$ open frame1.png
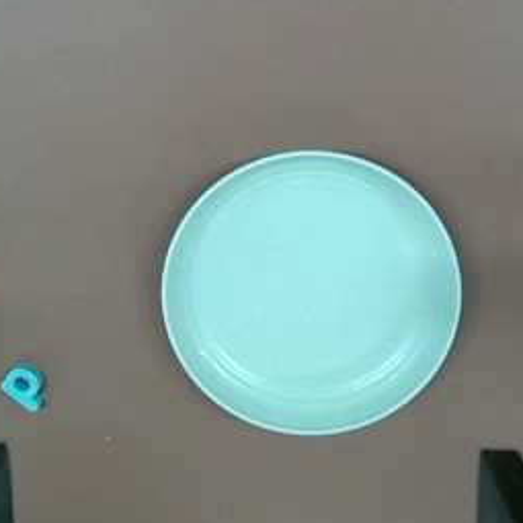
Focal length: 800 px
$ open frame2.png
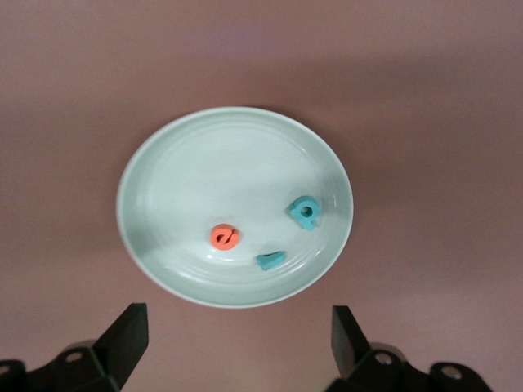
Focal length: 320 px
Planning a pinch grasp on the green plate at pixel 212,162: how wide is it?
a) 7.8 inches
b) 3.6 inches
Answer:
a)
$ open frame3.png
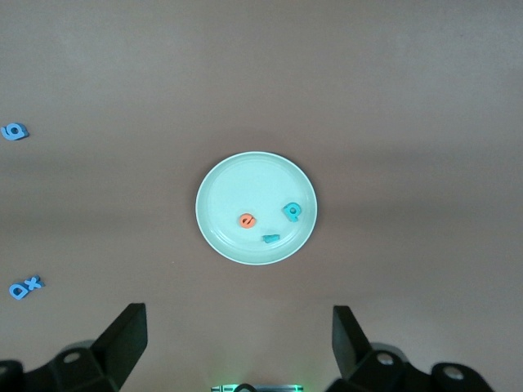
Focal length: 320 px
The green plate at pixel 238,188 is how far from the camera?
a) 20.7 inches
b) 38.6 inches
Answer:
a)
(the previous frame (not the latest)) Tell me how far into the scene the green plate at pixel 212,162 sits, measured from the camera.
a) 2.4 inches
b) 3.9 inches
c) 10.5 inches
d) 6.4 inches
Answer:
c)
